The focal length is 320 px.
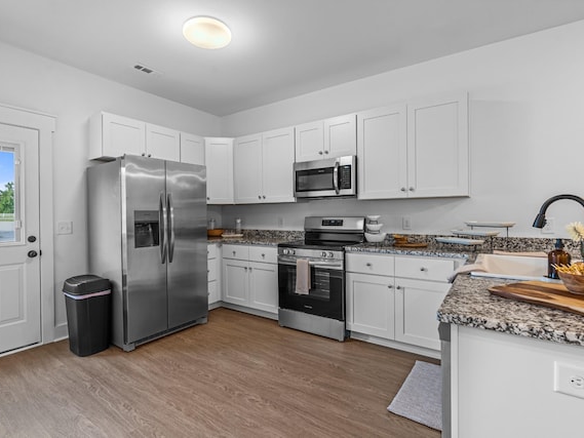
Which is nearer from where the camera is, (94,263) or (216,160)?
(94,263)

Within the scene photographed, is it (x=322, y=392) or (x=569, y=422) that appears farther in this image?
(x=322, y=392)

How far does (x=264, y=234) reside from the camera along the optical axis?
457 centimetres

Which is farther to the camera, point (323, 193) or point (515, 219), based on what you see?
point (323, 193)

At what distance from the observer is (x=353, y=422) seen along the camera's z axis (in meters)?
1.96

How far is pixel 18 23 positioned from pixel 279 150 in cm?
263

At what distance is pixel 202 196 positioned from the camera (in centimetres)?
363

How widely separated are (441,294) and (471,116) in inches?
67.7

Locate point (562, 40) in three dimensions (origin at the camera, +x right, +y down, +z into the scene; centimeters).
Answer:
(224, -148, 274)

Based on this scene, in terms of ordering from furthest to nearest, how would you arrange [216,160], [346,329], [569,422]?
1. [216,160]
2. [346,329]
3. [569,422]

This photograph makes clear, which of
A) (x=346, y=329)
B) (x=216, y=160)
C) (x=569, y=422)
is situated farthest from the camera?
(x=216, y=160)

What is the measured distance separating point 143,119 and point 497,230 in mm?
4083

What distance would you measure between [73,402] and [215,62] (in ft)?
10.2

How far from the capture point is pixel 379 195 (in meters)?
3.33

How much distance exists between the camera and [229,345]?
306 centimetres

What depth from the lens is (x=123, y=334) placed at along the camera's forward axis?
9.49 feet

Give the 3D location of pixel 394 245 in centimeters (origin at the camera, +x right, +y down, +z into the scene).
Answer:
(102, 27, 325)

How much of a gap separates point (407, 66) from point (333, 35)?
1069 mm

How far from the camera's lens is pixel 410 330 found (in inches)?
112

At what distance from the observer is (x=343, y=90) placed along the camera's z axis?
12.6 feet

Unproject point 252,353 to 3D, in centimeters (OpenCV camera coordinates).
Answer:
(-36, 122, 289)

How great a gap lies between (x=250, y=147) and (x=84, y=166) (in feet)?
6.39

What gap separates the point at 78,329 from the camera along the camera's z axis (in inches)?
108
